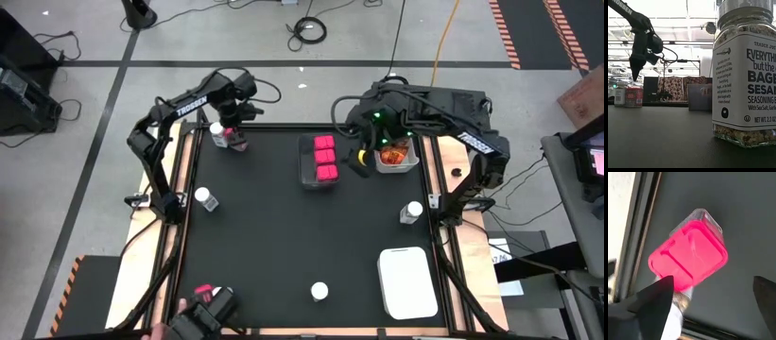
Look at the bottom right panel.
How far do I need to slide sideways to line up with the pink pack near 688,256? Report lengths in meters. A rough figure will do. left: 0.02 meters
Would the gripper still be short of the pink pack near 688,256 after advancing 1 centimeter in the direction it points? yep
